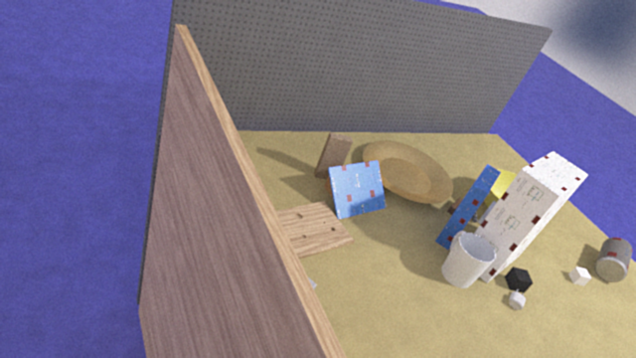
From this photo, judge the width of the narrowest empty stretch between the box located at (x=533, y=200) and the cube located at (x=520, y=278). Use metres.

About 0.012 meters

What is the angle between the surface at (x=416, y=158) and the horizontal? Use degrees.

About 19 deg

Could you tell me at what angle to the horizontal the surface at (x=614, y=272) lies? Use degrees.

About 90 deg

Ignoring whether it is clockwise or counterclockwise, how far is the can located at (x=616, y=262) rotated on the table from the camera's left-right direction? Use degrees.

About 51 deg

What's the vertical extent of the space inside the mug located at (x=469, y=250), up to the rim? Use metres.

About 0.079 meters

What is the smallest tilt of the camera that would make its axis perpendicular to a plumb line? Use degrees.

About 36 deg

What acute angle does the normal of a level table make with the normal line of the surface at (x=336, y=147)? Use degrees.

About 90 deg

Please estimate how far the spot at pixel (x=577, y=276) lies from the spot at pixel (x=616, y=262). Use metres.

About 0.107 meters

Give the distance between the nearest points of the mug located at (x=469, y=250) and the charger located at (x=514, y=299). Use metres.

About 0.078 meters

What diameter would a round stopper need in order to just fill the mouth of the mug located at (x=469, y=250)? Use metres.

About 0.074 meters

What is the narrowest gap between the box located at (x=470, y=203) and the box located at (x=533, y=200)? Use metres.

About 0.023 meters

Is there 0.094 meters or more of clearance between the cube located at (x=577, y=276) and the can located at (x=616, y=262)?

No

